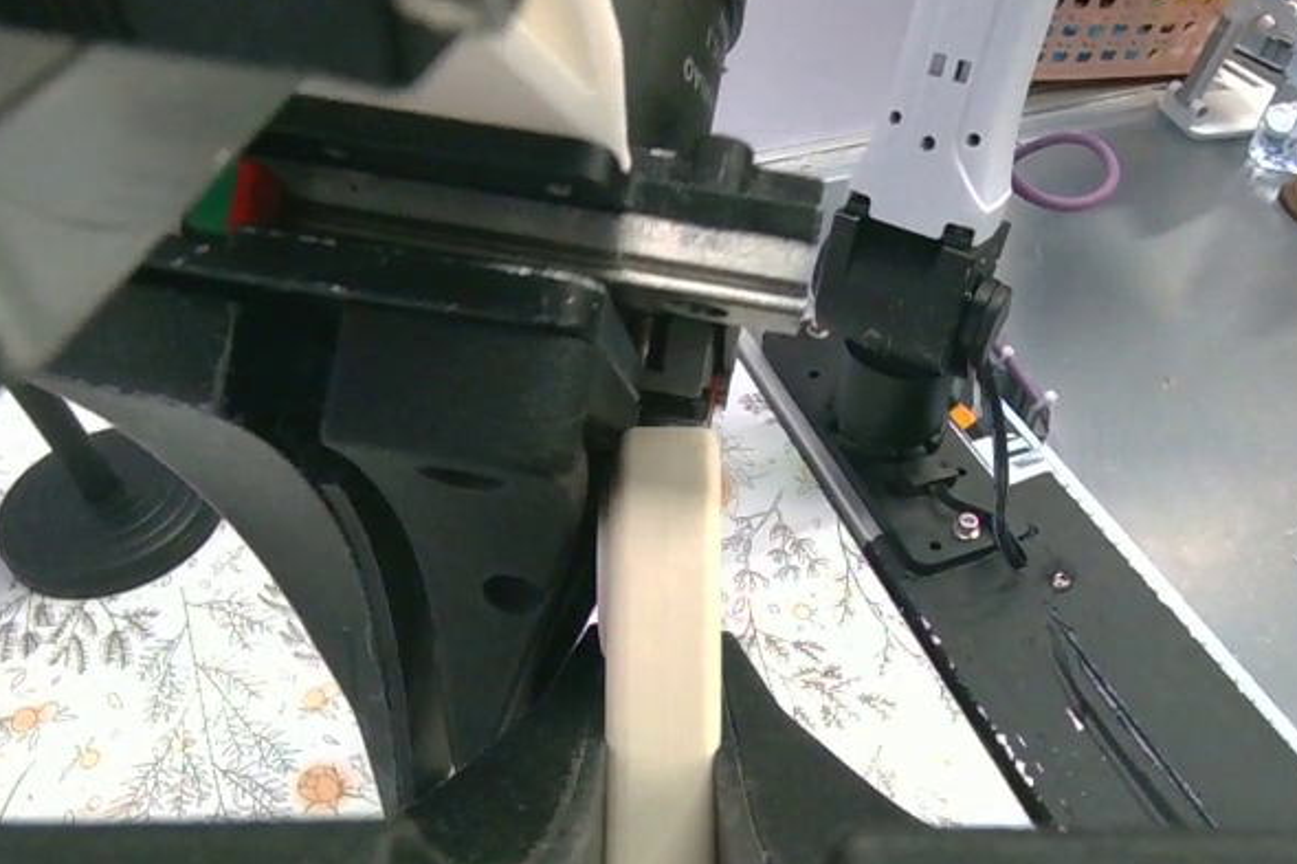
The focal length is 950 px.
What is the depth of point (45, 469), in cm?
50.7
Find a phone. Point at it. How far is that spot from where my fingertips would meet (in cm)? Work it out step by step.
Where the fingertips would meet: pixel (668, 645), depth ≈ 14.9 cm
Phone: pixel (658, 561), depth ≈ 9.8 cm
Forward = object depth − fingertip depth = 9.8 − 14.9 = -5.1 cm
Right of the fingertips ≈ 0.0 cm
Down from the fingertips ≈ -1.5 cm
Distance = √(forward² + right² + down²) = √((-5.1)² + 0.0² + (-1.5)²) = 5.3 cm
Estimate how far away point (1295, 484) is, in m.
0.525
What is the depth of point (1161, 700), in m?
0.434
